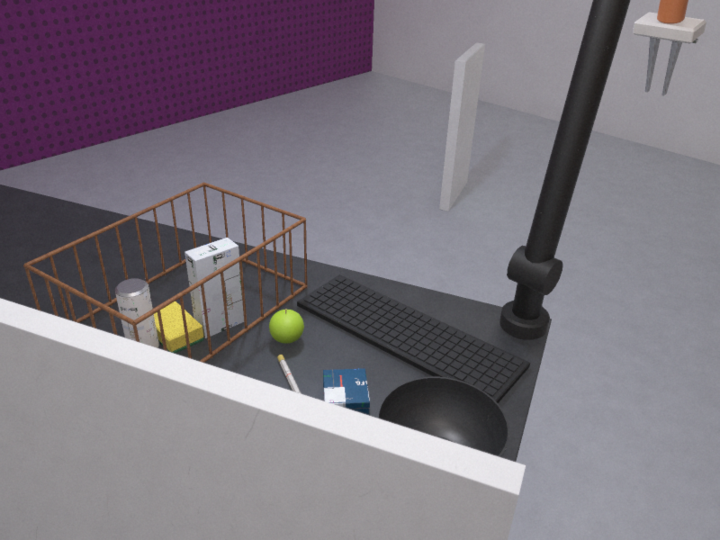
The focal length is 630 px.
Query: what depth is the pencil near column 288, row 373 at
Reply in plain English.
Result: The distance from the camera to the pencil near column 288, row 373 comes out to 105.6 cm.
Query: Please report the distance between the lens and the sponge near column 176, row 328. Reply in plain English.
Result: Relative to the camera, the sponge near column 176, row 328 sits at a depth of 111.1 cm.
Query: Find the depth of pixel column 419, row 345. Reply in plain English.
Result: Pixel column 419, row 345 appears at a camera distance of 111.9 cm.
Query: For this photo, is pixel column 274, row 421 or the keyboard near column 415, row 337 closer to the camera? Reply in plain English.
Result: Comparing pixel column 274, row 421 with the keyboard near column 415, row 337, the nearer to the camera is pixel column 274, row 421.
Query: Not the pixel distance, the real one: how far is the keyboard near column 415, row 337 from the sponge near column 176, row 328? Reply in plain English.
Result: The distance from the keyboard near column 415, row 337 to the sponge near column 176, row 328 is 42.5 cm.
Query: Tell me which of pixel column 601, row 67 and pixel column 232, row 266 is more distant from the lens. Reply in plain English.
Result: Comparing pixel column 232, row 266 and pixel column 601, row 67, the more distant object is pixel column 232, row 266.
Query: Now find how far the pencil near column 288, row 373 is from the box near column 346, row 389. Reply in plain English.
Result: The Euclidean distance from the box near column 346, row 389 to the pencil near column 288, row 373 measures 11.6 cm.
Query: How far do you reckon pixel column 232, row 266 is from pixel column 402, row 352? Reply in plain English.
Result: Pixel column 232, row 266 and pixel column 402, row 352 sit about 33.7 cm from each other.
